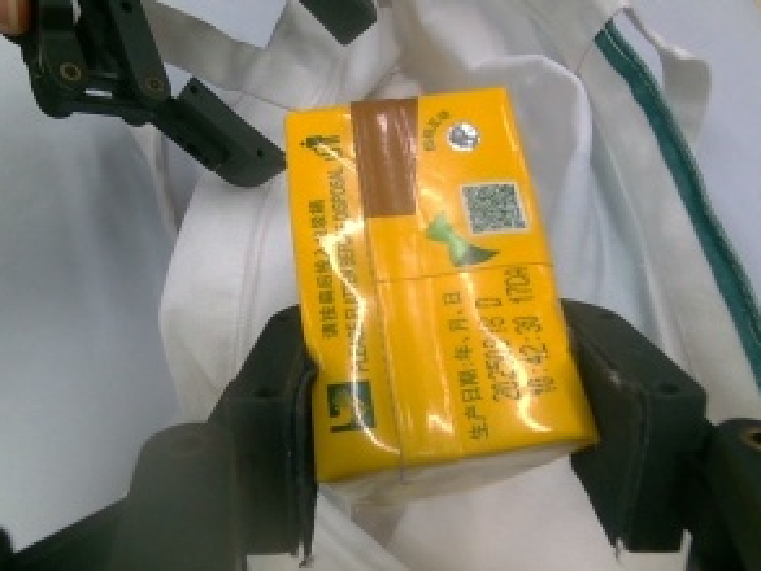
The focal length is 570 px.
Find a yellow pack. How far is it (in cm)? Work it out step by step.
Pixel: (448, 395)
Opposite edges: (302, 313), (551, 273)
Size in pixels = √((551 − 302)² + (313 − 273)²) = 252 px
Physical size ≈ 3.4 cm
Distance from the camera = focal length × physical size ÷ size in pixels = 570 × 3.4 ÷ 252 = 7.7 cm
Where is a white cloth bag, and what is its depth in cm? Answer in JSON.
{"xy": [494, 551], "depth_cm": 21.7}
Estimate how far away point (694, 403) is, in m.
0.063
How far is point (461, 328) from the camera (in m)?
0.075
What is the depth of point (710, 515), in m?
0.064
